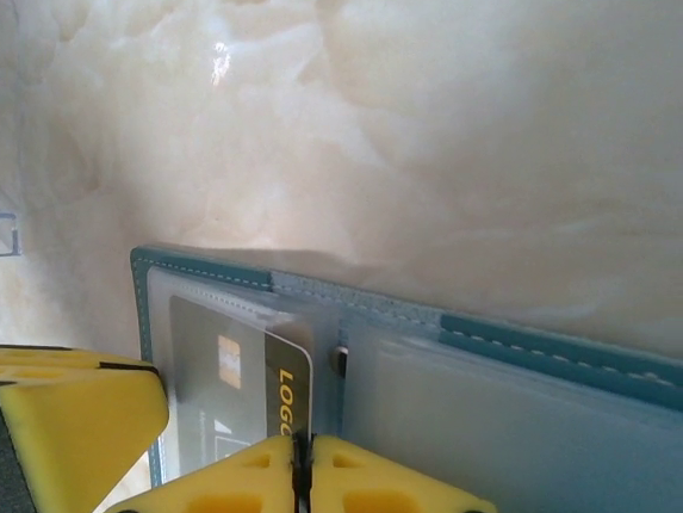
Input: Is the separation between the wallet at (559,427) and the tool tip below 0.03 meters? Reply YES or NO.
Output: NO
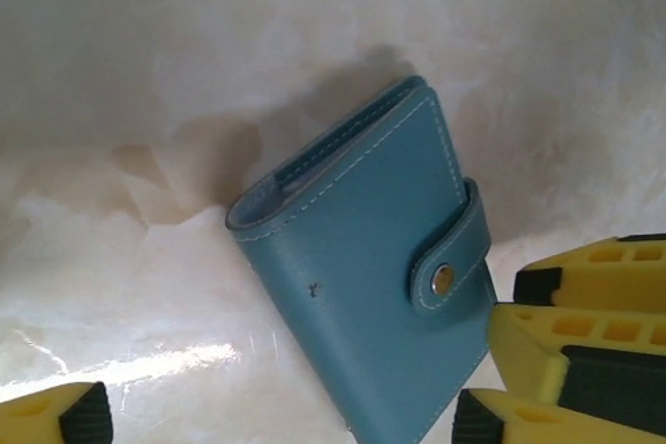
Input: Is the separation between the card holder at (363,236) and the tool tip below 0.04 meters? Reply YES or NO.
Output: NO
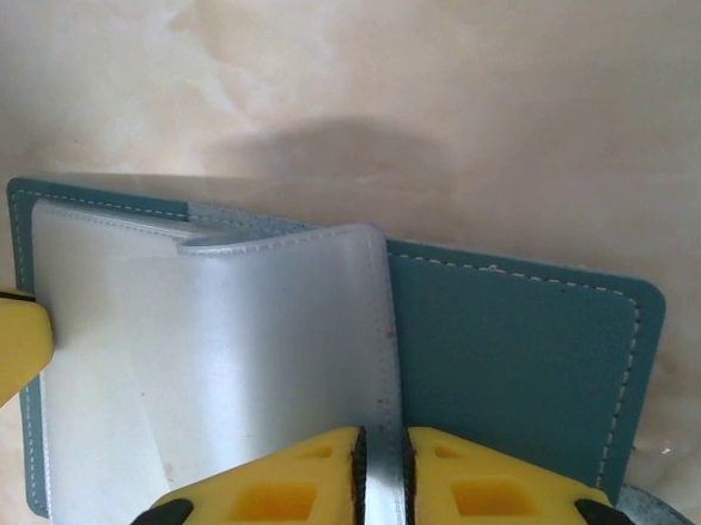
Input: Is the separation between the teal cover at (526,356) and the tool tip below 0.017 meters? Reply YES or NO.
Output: NO
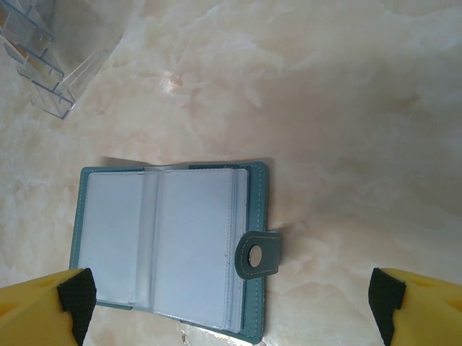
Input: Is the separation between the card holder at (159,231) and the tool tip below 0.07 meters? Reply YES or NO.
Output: NO
